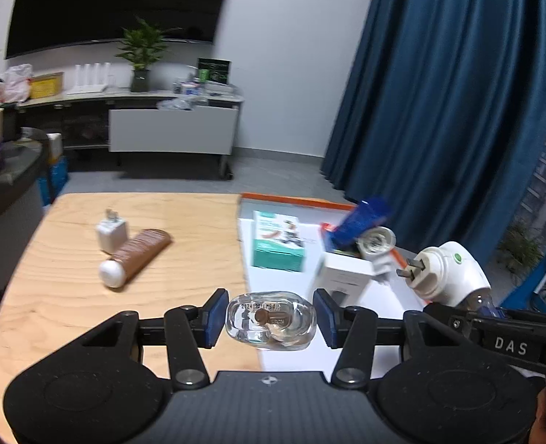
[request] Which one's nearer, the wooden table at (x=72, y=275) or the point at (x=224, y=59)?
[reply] The wooden table at (x=72, y=275)
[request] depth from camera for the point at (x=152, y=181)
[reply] About 129.6 cm
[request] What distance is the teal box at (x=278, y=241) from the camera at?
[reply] About 37.1 cm
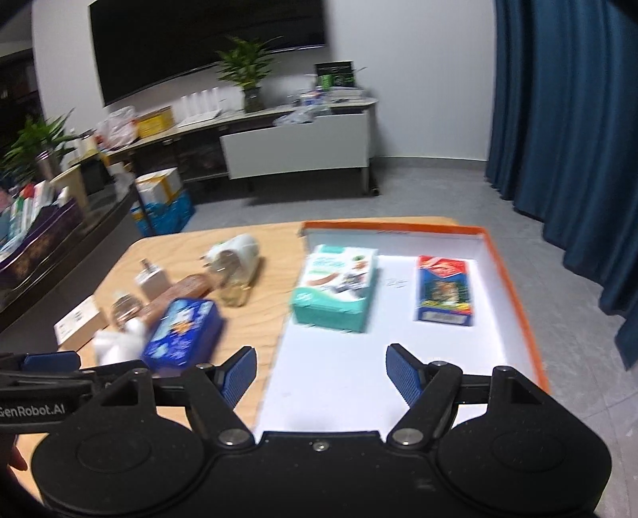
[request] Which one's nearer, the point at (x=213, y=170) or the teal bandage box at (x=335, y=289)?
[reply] The teal bandage box at (x=335, y=289)
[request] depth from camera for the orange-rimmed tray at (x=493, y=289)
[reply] About 28.7 cm
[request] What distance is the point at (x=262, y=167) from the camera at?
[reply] About 119.3 cm
